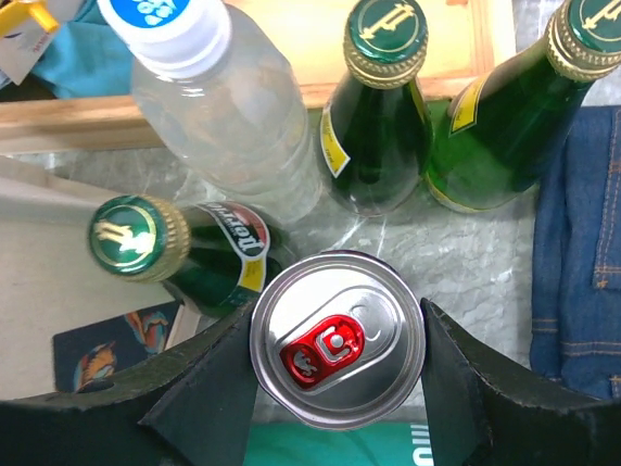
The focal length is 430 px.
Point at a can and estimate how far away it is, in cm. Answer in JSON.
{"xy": [337, 339], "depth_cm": 12.4}
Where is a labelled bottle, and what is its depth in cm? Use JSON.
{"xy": [215, 89], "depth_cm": 14.4}
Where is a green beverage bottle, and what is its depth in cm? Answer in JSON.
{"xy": [213, 254], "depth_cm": 17.1}
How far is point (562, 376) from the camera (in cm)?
28.7
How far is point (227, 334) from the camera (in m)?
0.111
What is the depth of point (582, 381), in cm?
28.4
